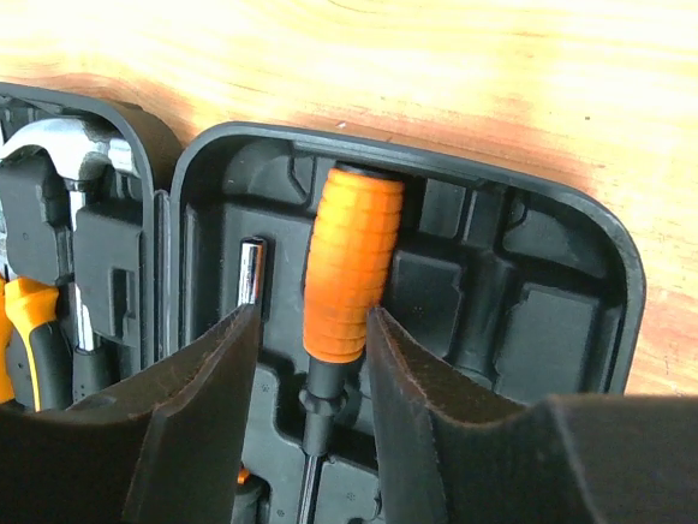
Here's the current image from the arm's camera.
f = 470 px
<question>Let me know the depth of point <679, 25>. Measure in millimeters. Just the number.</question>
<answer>125</answer>
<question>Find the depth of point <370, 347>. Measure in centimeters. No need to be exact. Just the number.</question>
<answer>15</answer>
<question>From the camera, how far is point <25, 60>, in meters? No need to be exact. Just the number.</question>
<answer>0.21</answer>
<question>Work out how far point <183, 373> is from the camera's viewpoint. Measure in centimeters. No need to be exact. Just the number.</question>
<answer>9</answer>
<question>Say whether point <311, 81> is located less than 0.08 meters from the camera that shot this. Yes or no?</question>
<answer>No</answer>
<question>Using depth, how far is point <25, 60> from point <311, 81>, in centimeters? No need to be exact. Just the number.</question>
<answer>14</answer>
